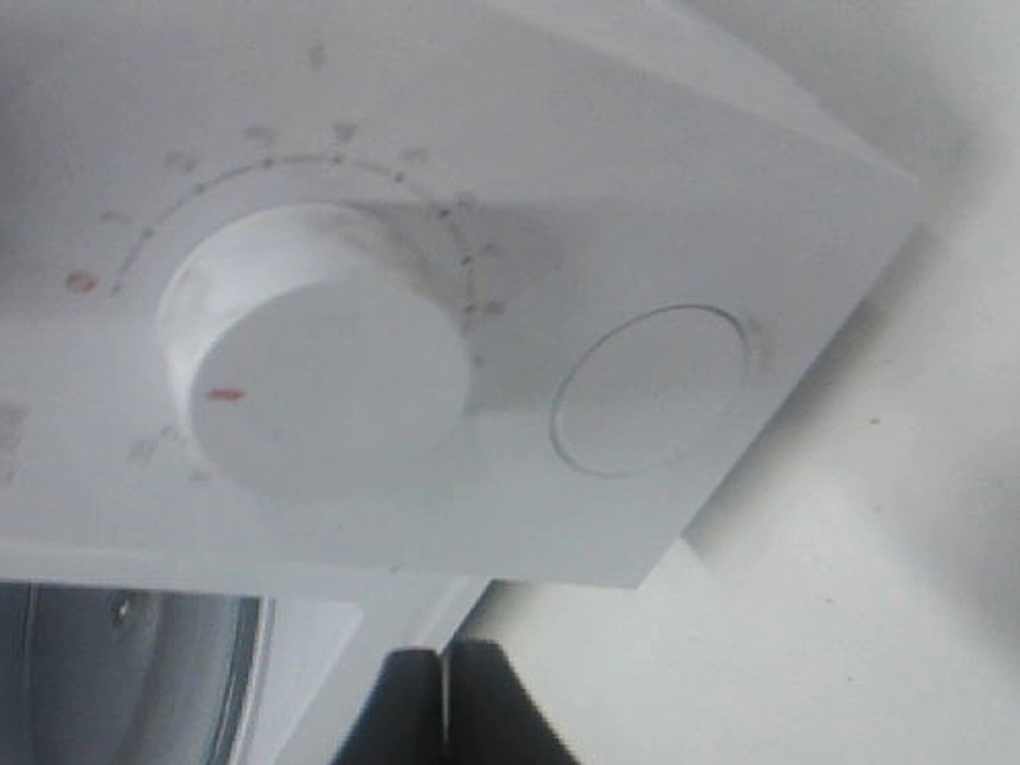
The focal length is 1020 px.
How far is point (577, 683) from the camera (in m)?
0.239
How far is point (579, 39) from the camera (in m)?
0.127
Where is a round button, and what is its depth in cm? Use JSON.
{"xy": [659, 380], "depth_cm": 16.5}
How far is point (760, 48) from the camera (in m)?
0.225
